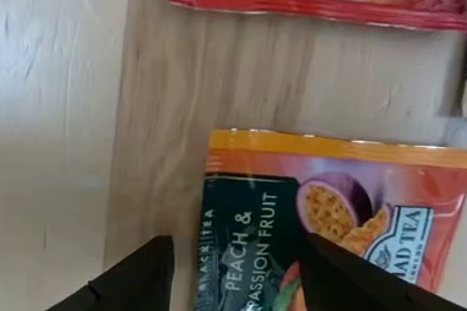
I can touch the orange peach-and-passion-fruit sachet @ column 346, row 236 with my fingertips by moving 28 mm right, 6 mm up and 2 mm back.
